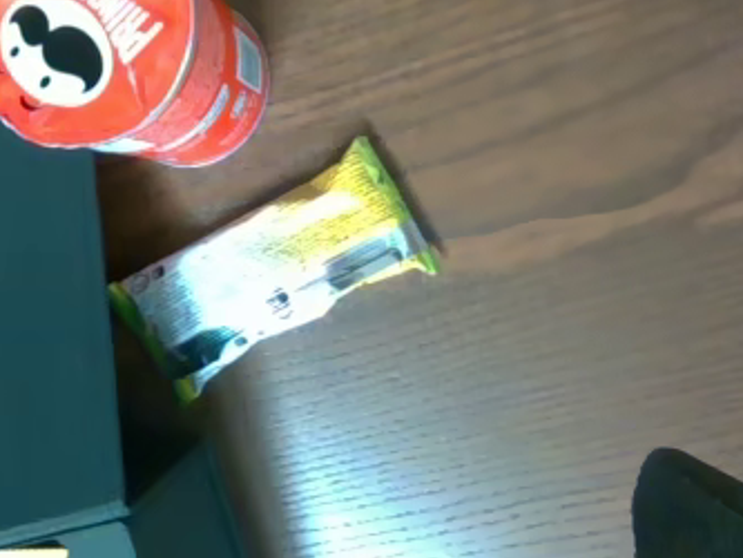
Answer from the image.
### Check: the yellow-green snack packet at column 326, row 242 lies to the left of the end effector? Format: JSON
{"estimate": false}

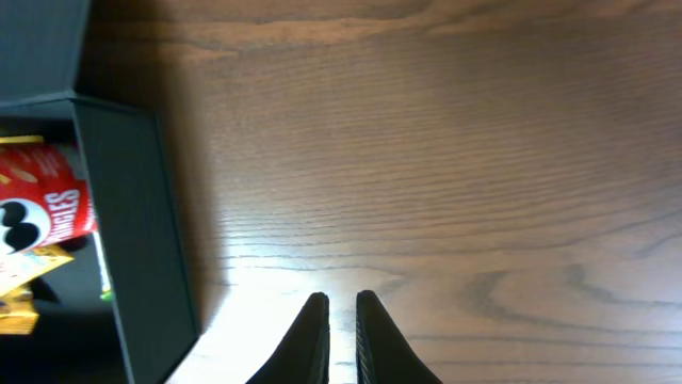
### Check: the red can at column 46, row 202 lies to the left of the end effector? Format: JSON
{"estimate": true}

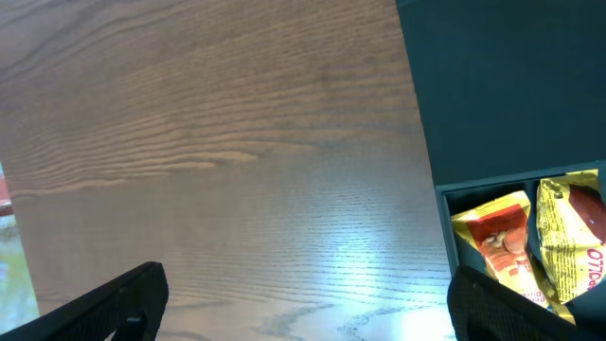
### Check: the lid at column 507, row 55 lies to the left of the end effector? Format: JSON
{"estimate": false}

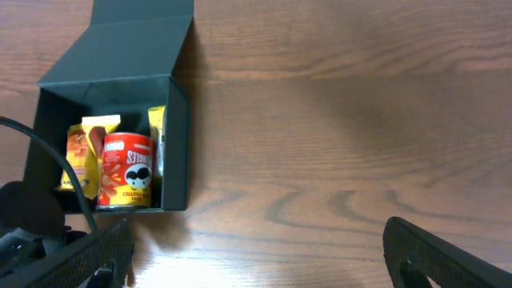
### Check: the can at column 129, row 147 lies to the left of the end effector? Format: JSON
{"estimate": true}

